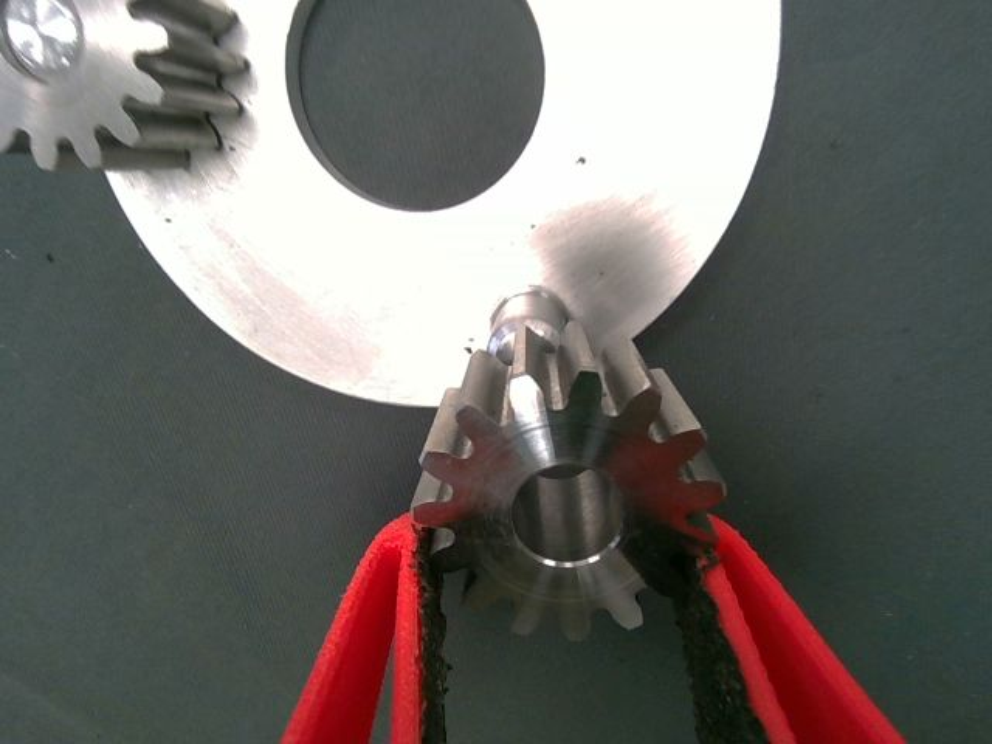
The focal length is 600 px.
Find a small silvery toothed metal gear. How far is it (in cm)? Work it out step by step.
Location: (563, 453)
Edge pixels: (442, 404), (680, 554)
Apparent size = sqrt((680 - 442)^2 + (554 - 404)^2) = 281 px
True size: about 3.9 cm
Depth = focal length * true size / apparent size = 600 * 3.9 / 281 = 8.3 cm
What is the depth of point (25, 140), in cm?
10.8
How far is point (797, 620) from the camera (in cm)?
7.0
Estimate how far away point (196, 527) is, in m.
0.160
